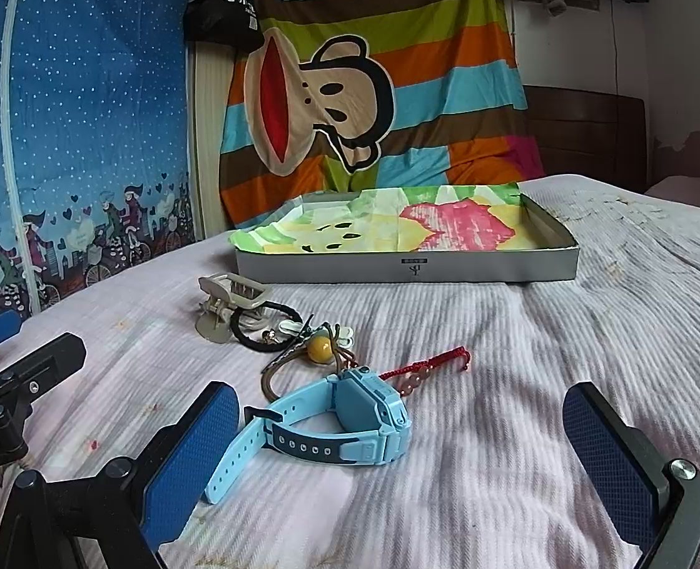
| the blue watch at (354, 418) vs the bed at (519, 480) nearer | The bed. |
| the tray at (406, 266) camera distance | 34.9 cm. |
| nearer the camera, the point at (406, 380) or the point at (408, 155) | The point at (406, 380). |
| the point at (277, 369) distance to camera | 25.9 cm. |
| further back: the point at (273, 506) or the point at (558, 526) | The point at (273, 506). |
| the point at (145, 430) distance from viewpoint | 18.7 cm. |
